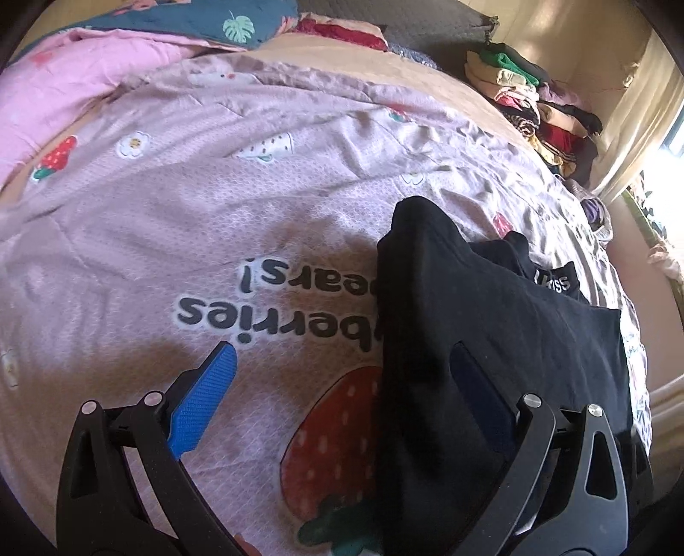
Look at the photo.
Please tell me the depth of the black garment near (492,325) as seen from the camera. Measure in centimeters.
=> 15.6 cm
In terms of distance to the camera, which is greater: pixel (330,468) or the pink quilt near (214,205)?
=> the pink quilt near (214,205)
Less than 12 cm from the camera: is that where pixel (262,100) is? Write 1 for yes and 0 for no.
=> 0
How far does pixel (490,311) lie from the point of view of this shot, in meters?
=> 0.161 m
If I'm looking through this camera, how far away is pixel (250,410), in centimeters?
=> 11.3 cm
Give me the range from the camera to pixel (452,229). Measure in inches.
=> 6.1 in
